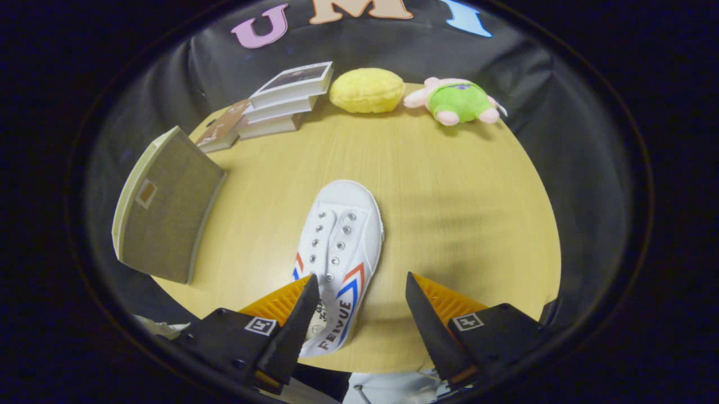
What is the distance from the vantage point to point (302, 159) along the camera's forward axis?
0.315 metres

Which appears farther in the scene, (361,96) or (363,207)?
(361,96)

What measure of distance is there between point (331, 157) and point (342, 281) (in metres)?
0.237

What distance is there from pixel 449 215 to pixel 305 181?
0.759 feet

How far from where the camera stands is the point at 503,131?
1.040ft

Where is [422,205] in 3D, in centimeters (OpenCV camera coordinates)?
(8.3, -0.7, 25.2)

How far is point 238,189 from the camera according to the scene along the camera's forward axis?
0.297m

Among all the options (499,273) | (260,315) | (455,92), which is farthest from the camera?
(455,92)

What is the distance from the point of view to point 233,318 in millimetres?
61

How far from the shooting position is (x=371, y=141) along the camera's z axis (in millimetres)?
322

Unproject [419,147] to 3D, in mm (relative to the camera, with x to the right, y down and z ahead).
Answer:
(101, -127, 304)

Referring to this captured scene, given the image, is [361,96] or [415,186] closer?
[415,186]

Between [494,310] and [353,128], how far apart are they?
389 millimetres

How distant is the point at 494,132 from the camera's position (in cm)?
31.6

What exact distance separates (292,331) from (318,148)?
1.081 ft

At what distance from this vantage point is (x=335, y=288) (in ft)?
0.530

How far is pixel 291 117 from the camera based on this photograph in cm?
32.7

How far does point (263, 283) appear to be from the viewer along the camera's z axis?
0.212 meters

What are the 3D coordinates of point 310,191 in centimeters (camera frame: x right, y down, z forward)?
(-8.2, -3.3, 28.1)

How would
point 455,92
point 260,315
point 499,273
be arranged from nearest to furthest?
point 260,315 → point 499,273 → point 455,92

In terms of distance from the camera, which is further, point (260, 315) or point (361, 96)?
point (361, 96)

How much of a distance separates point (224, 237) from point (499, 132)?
63.0 centimetres

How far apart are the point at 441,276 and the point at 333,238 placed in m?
0.144
